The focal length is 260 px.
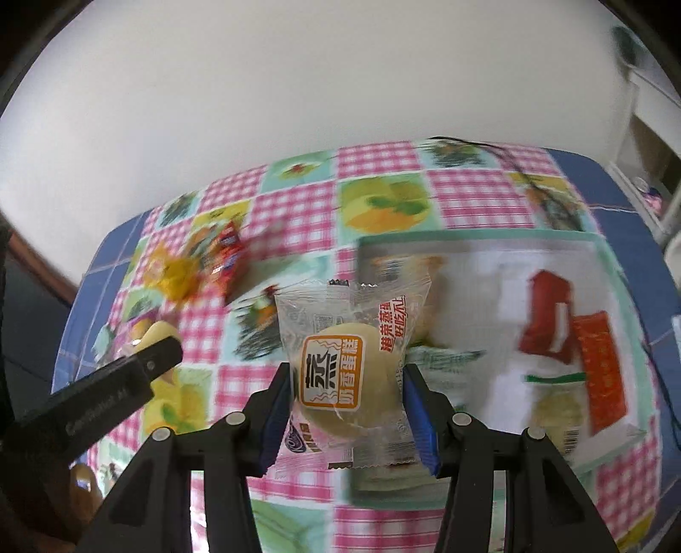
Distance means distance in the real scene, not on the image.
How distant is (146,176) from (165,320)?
1.231 feet

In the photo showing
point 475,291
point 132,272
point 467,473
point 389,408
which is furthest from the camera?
point 132,272

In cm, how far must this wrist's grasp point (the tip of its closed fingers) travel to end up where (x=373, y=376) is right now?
2.8

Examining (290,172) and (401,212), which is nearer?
(401,212)

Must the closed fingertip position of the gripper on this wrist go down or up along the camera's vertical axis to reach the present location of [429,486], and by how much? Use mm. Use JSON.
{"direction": "down", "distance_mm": 108}

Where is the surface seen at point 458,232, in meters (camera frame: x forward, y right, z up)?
(0.233, 0.111, 0.066)

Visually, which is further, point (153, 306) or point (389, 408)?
point (153, 306)

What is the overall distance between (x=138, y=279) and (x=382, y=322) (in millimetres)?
445

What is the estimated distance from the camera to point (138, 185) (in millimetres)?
420

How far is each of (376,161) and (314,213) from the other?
0.13 m

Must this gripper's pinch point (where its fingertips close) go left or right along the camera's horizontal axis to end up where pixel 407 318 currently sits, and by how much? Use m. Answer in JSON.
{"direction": "right", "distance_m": 0.027}

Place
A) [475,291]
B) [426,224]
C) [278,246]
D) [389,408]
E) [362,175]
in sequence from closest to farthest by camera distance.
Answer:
[389,408], [475,291], [426,224], [278,246], [362,175]

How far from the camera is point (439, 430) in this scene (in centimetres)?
7.0

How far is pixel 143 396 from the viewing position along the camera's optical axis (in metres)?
0.08

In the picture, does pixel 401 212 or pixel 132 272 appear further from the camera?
pixel 132 272

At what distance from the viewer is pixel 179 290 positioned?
0.28m

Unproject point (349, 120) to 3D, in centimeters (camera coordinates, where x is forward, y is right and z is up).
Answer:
(34.8, 0.7, 28.6)

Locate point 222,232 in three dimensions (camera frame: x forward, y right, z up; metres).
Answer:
(0.260, -0.135, 0.074)

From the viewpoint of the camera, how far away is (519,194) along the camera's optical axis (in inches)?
10.73

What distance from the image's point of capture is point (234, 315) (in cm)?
27.2

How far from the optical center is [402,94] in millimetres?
306

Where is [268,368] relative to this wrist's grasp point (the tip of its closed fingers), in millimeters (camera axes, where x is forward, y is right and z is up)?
(105, -73, -29)

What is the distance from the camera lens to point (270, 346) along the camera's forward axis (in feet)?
0.81

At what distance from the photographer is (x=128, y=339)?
246 mm

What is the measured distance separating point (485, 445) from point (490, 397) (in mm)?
147

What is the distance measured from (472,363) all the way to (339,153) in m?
0.36

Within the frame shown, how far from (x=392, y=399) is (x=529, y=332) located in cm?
15.6
